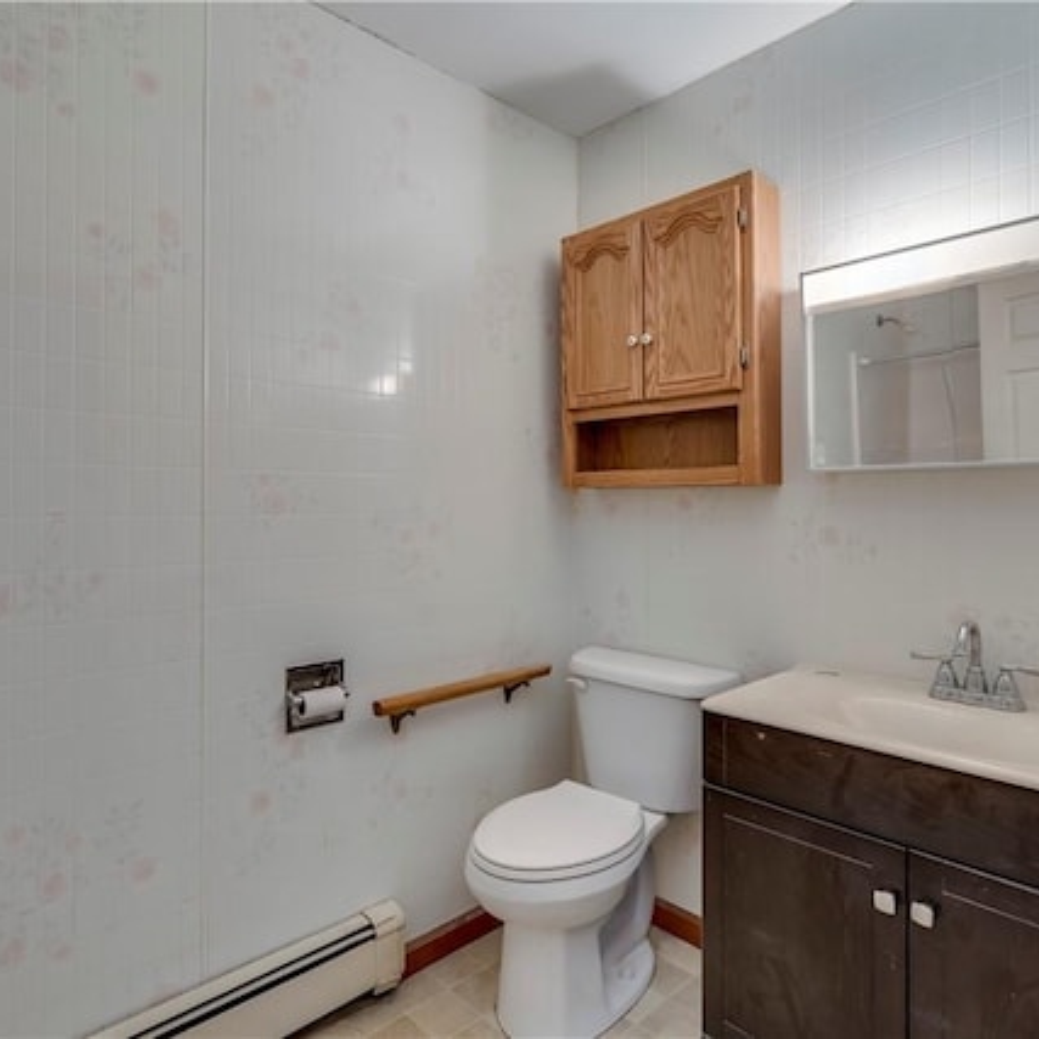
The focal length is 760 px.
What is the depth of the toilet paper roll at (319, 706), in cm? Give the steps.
Edge pixels: (291, 708), (348, 699)
Actual size ≈ 13.5 cm
Size in pixels = √((348 − 291)² + (708 − 699)²) = 58 px
Distance from the camera = focal length × actual size ÷ size in pixels = 760 × 13.5 ÷ 58 = 176.9 cm
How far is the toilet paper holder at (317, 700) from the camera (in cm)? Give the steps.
Edge pixels: (316, 662), (316, 728)
Actual size ≈ 15.7 cm
Size in pixels = 728 − 662 = 66 px
Distance from the camera = focal length × actual size ÷ size in pixels = 760 × 15.7 ÷ 66 = 180.8 cm
